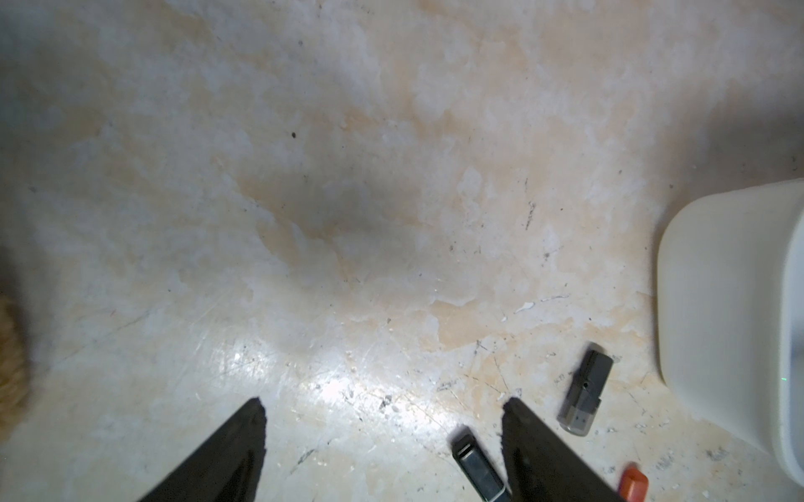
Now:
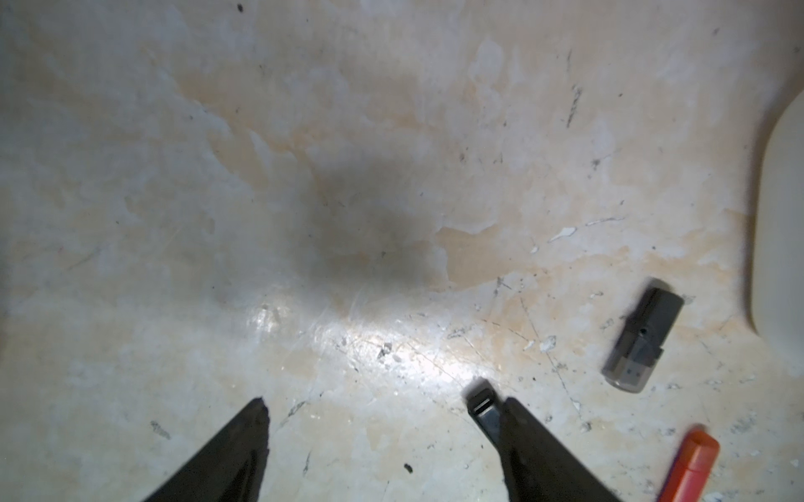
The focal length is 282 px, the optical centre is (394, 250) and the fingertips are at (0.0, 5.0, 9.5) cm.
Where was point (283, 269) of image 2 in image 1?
[306, 332]
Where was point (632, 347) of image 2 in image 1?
[578, 398]
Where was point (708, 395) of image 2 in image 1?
[637, 437]
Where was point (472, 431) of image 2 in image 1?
[456, 474]
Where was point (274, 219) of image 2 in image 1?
[302, 291]
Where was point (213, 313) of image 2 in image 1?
[241, 369]
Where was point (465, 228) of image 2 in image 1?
[452, 301]
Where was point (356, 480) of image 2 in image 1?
out of view
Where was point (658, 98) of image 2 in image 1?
[586, 212]
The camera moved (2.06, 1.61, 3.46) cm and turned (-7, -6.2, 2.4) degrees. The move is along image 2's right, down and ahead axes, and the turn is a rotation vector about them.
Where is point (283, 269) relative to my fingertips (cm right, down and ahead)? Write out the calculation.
In image 1: (306, 332)
Lens distortion: small
Without the rotation = (306, 332) rotated by (7, 6.2, -2.4) degrees = (343, 297)
Disparity in x = 343 - 283 = 60 px
Pixels from centre = 343 - 394 = -51 px
Depth = (focal length * move right - pixels from centre * move ahead) / disparity = (282 * 2.06 - (-51) * 3.46) / 60 = (580.92 - (-176.46)) / 60 = 757.38 / 60 = 12.6 cm
Right of the camera = (x - centre x) * depth / focal length = (283 - 394) * 12.6 / 282 = -5.0 cm
Down from the camera = (y - centre y) * depth / focal length = (269 - 250) * 12.6 / 282 = 0.8 cm
Offset = (right, down, depth) - fingertips = (-5.0, 0.8, 12.6) - (0.0, 5.0, 9.5) = (-5.0, -4.2, 3.1) cm
If I closed now, would that point be between the fingertips? no
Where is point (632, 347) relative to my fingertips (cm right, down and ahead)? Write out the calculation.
In image 1: (578, 398)
Lens distortion: small
Without the rotation = (578, 398) rotated by (7, 6.2, -2.4) degrees = (619, 358)
Disparity in x = 619 - 632 = -13 px
Pixels from centre = 619 - 394 = 225 px
Depth = (focal length * move right - pixels from centre * move ahead) / disparity = (282 * 2.06 - 225 * 3.46) / (-13) = (580.92 - 778.5) / (-13) = -197.58 / (-13) = 15.2 cm
Right of the camera ≈ 12.9 cm
Down from the camera ≈ 4.9 cm
Offset = (right, down, depth) - fingertips = (12.9, 4.9, 15.2) - (0.0, 5.0, 9.5) = (12.9, -0.1, 5.7) cm
If I closed now, would that point be between the fingertips? no
